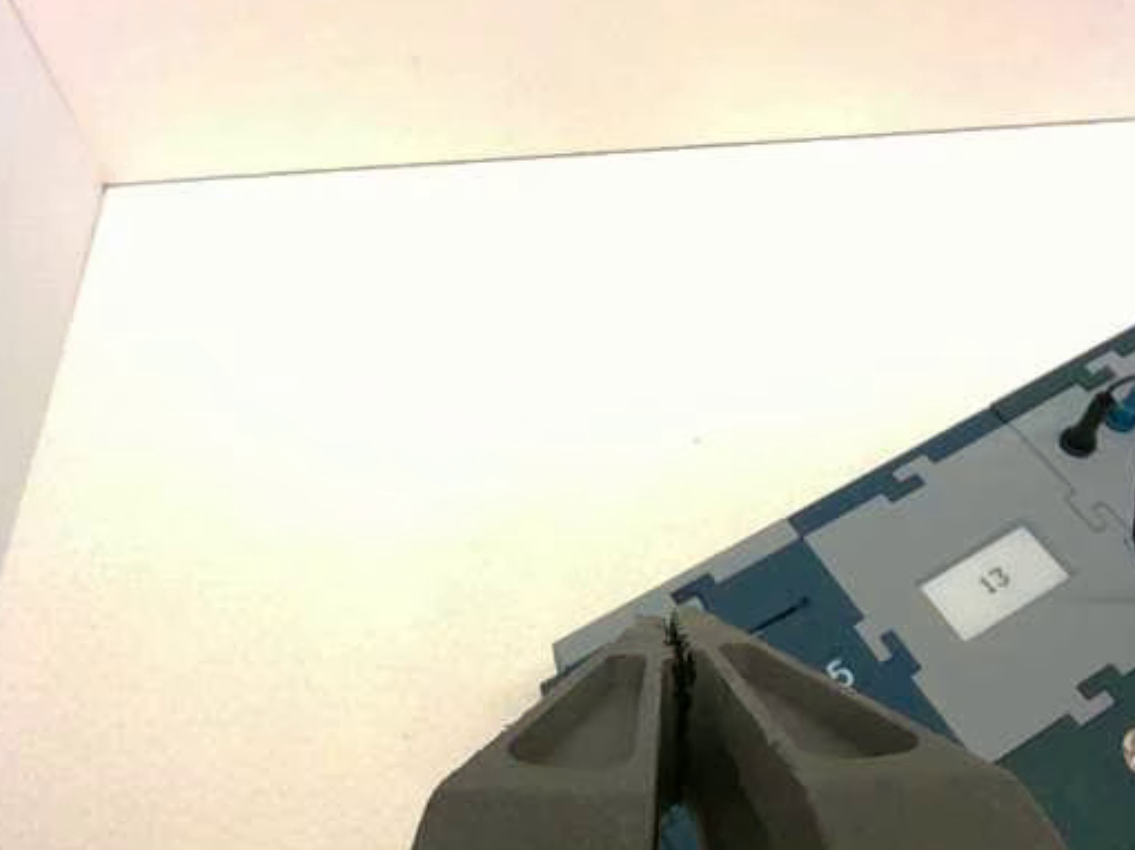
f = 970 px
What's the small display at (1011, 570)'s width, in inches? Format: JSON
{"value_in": 1.0}
